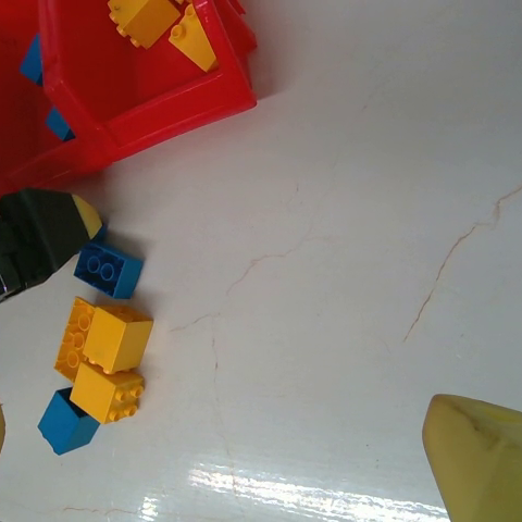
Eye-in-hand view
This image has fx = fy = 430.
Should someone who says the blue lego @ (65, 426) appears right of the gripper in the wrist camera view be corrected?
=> Yes.
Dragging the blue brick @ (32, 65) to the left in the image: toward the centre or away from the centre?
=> Away from the centre.
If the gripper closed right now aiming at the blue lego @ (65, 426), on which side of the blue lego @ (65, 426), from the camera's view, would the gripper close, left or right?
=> Right.
